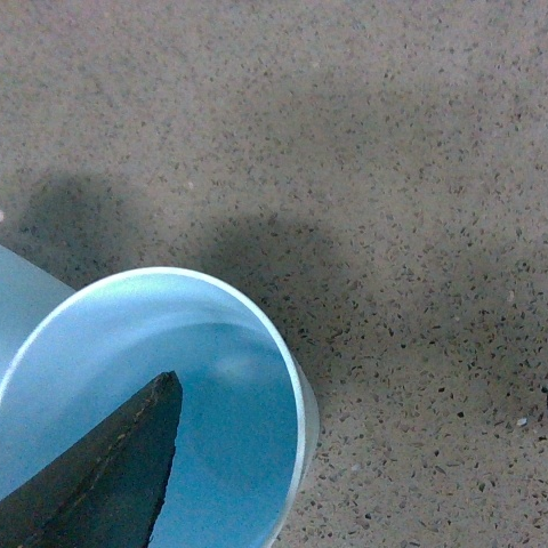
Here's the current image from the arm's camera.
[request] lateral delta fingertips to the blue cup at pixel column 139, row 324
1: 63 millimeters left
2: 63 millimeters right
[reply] 1: 63 millimeters left
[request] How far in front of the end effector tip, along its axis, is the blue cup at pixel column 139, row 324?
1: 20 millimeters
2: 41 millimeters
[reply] 2: 41 millimeters
